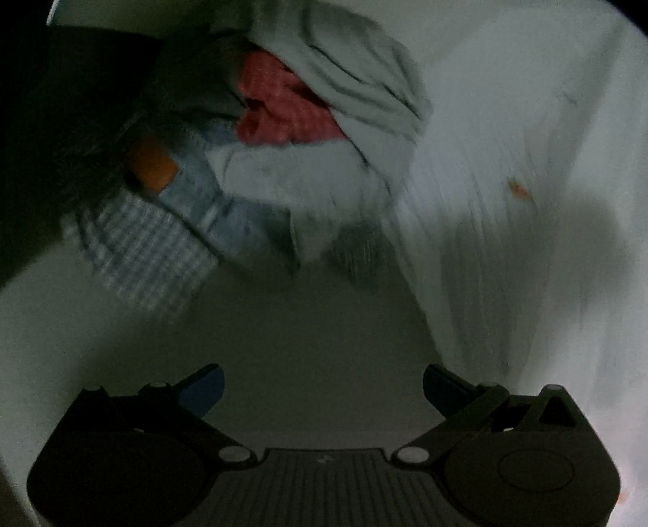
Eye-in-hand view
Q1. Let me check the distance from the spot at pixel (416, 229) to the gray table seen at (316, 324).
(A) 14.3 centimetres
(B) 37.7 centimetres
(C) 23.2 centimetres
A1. B

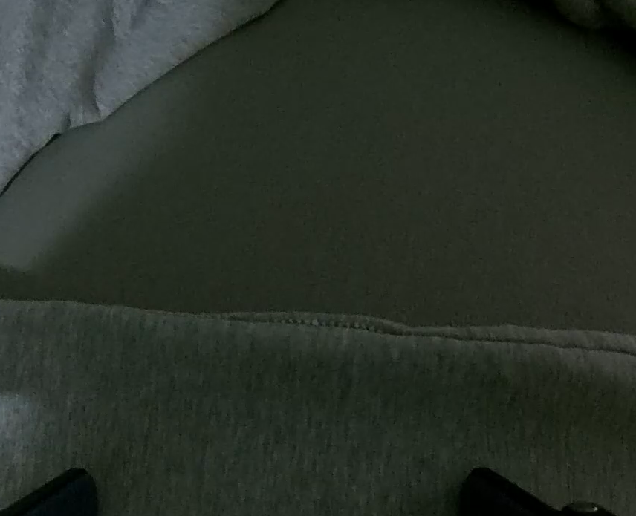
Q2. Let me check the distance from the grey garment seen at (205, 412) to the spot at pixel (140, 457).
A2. 2.1 centimetres

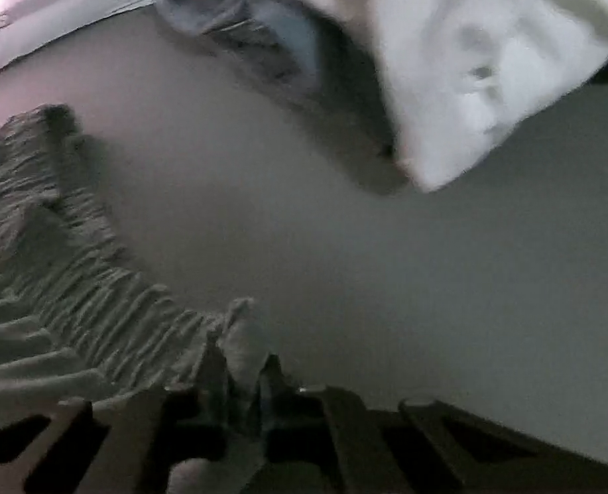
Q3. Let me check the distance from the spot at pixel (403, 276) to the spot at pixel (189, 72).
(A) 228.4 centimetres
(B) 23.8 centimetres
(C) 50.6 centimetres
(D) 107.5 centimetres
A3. B

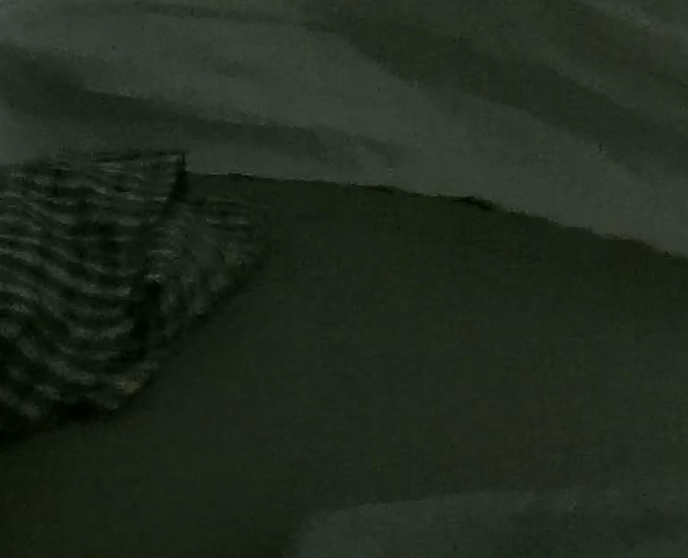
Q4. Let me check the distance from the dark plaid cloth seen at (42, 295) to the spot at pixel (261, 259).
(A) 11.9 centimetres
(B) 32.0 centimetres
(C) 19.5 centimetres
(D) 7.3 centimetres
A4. A

